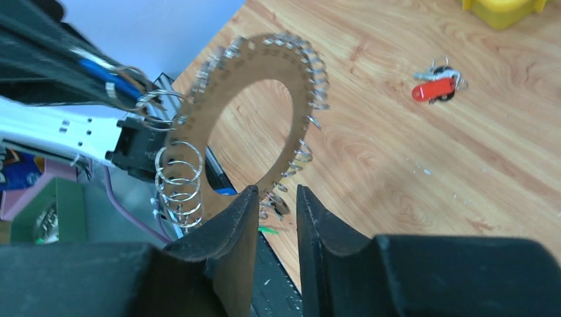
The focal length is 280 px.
(1) what sideways move puts the gripper in line with the red-headed key @ (429, 90) (inches)? Tell me briefly.
Solution: Probably 7.6 inches right.
(2) distance from camera to the red-headed key @ (429, 90) (inches)? Tell me briefly.
Solution: About 13.6 inches from the camera.
